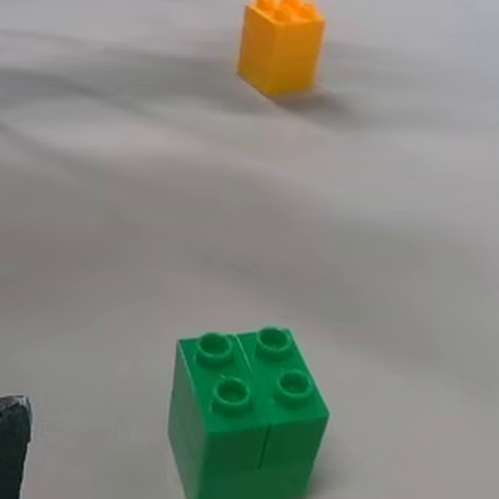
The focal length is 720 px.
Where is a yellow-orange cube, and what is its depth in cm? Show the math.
Pixel: (282, 37)
Opposite edges: (241, 38), (319, 48)
Apparent size = √((319 - 241)² + (48 - 38)²) = 79 px
Physical size ≈ 3.8 cm
Distance from the camera = focal length × physical size / apparent size = 720 × 3.8 / 79 = 34.6 cm
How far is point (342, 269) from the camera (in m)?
0.259
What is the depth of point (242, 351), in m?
0.175
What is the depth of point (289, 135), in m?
0.325
